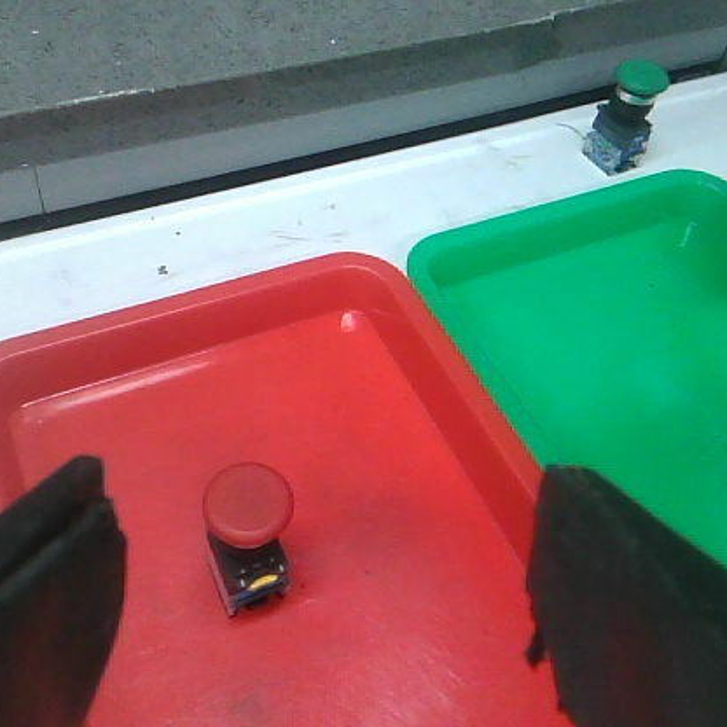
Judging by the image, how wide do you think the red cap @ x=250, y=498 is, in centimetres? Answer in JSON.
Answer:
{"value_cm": 4}
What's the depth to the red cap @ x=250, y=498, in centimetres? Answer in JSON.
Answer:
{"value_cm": 36}
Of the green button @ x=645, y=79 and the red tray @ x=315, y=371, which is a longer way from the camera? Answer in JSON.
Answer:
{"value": "green button"}
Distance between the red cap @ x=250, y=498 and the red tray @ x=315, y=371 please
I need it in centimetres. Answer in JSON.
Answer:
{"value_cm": 15}
